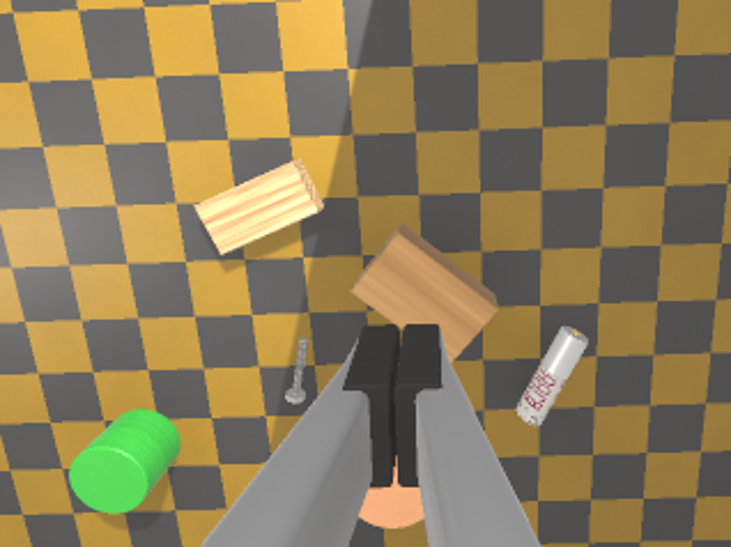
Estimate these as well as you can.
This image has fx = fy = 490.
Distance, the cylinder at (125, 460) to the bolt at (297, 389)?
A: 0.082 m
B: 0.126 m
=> A
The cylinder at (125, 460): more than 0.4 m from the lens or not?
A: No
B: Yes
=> A
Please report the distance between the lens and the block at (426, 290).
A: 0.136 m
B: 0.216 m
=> B
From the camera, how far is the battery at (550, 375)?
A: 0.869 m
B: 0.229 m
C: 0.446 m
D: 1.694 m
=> B
